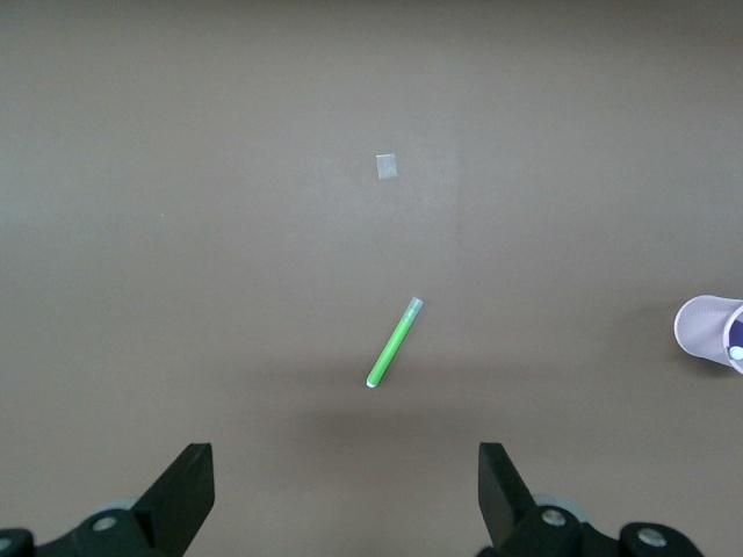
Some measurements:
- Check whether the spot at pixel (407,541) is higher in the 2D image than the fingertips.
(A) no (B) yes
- (A) no
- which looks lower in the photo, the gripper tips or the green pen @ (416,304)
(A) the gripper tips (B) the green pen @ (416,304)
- (A) the gripper tips
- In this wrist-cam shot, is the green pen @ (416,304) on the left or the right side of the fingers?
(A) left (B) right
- (B) right
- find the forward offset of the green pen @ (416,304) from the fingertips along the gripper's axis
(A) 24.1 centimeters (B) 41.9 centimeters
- (B) 41.9 centimeters
